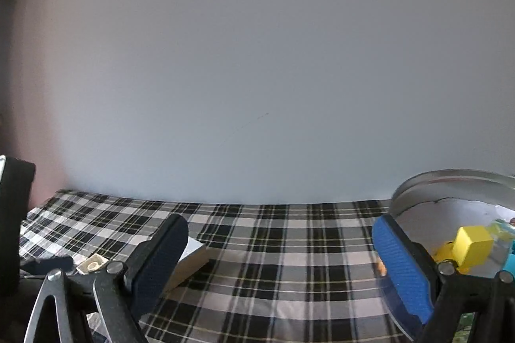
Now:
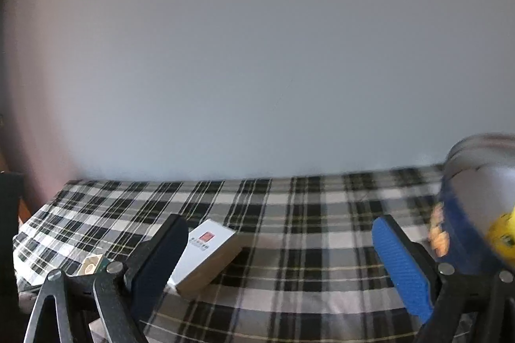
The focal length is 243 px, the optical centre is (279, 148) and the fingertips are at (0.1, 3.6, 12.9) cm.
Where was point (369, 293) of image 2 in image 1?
[314, 304]
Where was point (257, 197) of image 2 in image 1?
[228, 220]
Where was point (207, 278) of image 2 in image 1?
[176, 281]
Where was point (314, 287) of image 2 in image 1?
[266, 295]
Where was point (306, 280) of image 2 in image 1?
[260, 290]
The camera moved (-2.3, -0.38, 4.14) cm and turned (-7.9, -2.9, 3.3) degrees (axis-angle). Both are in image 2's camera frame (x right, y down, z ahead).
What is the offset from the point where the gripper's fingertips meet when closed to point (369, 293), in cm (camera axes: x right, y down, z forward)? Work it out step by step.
Same point in image 1: (314, 304)
Lens distortion: too large to triangulate
Depth by eye ≈ 15.7 cm
Right of the camera ≈ 7.2 cm
Down from the camera ≈ 11.5 cm
Offset = (right, down, depth) - fingertips = (7.2, 11.5, 15.7) - (0.1, 3.6, 12.9) = (7.1, 7.9, 2.8) cm
Would closing now pinch that exact spot? no
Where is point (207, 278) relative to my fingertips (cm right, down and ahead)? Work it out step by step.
Same point in image 1: (176, 281)
Lens distortion: too large to triangulate
Depth by eye ≈ 18.0 cm
Right of the camera ≈ -6.2 cm
Down from the camera ≈ 11.1 cm
Offset = (right, down, depth) - fingertips = (-6.2, 11.1, 18.0) - (0.1, 3.6, 12.9) = (-6.3, 7.5, 5.1) cm
Would closing now pinch that exact spot? no
